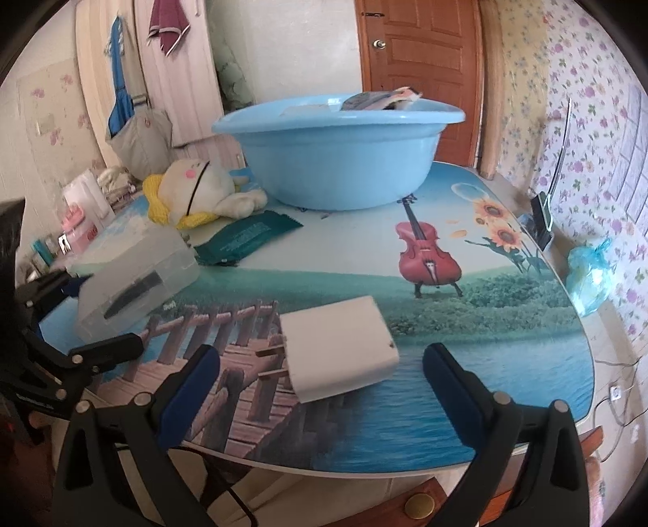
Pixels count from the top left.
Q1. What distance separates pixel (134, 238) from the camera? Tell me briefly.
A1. It's about 24.4 centimeters away.

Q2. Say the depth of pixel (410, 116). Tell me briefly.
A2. The depth is 12.3 centimeters.

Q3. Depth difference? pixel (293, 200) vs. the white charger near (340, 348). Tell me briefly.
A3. Pixel (293, 200) is 11.9 centimeters farther back.

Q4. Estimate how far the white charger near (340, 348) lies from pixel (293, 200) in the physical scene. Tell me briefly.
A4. I get 15.6 centimeters.

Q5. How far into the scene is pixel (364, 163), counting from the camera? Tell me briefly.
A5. I'd say 16.5 centimeters.

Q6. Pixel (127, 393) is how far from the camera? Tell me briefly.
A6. Approximately 10.5 centimeters.

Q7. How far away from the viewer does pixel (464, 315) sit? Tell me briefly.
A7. Roughly 12.8 centimeters from the viewpoint.

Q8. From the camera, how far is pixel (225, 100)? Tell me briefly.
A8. It's 102.1 centimeters away.

